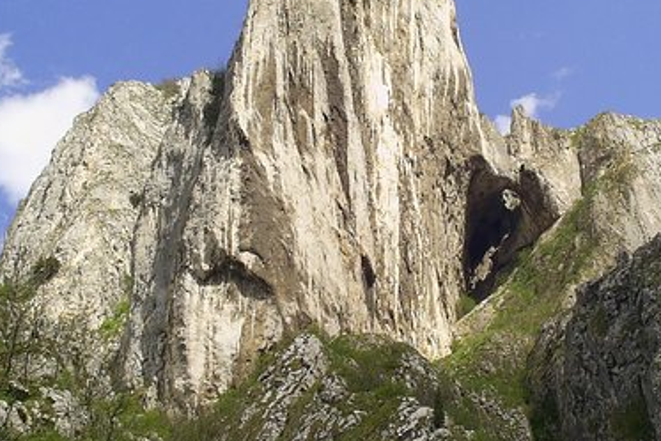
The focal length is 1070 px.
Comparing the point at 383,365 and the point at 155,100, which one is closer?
the point at 383,365

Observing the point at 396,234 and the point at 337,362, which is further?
the point at 396,234

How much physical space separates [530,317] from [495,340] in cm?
327

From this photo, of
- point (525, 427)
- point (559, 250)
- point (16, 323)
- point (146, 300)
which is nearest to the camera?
point (16, 323)

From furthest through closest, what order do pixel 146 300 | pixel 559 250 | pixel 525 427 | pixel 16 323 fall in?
pixel 559 250 → pixel 146 300 → pixel 525 427 → pixel 16 323

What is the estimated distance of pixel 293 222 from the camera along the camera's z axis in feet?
153

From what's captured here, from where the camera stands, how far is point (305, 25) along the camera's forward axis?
53.5 meters

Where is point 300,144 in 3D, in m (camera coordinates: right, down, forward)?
(-1.40, -3.58, 50.01)

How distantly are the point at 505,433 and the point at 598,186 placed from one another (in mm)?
26647

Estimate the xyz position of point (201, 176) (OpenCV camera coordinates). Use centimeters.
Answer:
(-580, -200, 4820)

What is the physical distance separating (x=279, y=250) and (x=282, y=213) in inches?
73.8

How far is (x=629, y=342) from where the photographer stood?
33.0 m

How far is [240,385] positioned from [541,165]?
3259cm

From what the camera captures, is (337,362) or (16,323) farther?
(337,362)

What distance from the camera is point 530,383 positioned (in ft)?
145

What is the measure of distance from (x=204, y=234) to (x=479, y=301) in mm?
22140

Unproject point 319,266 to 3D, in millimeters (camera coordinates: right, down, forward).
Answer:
(-453, 2016, 46886)

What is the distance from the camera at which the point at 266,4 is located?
53.8m

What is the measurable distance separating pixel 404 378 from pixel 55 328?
50.9ft

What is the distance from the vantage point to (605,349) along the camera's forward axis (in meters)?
34.3

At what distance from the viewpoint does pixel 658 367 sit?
30032 mm

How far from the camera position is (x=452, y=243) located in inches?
2408

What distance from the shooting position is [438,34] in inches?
2579
